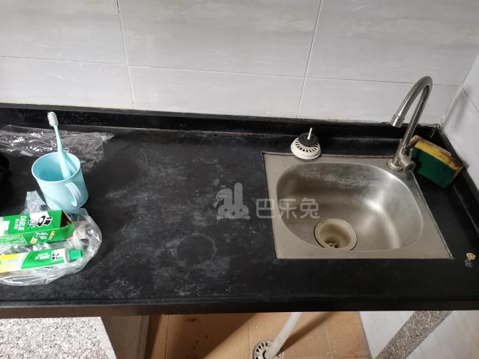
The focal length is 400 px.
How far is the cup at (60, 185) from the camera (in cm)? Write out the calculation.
Endpoints: (49, 153), (76, 210)
Actual span ~ 12.4 cm
Span in the image = sqrt((76 - 49)**2 + (210 - 153)**2) = 63 px
Distance = focal length * actual span / span in the image = 400 * 12.4 / 63 = 78.7 cm
